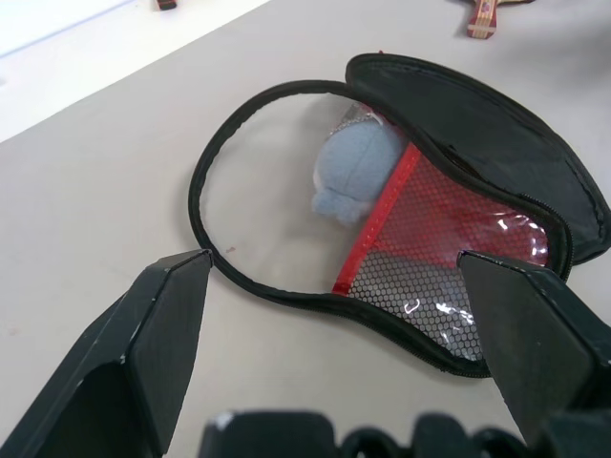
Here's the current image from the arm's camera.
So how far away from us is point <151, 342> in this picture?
~65 mm.
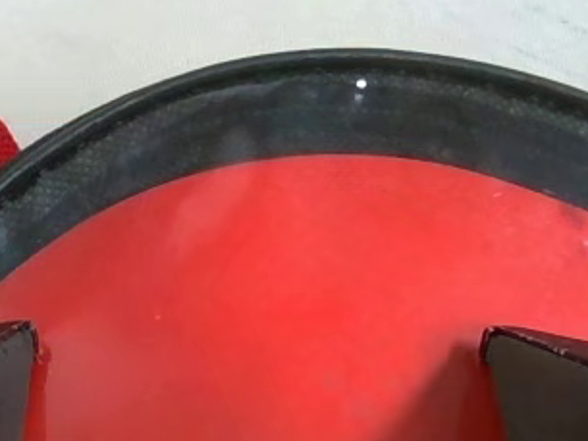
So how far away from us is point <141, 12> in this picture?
~154 mm.
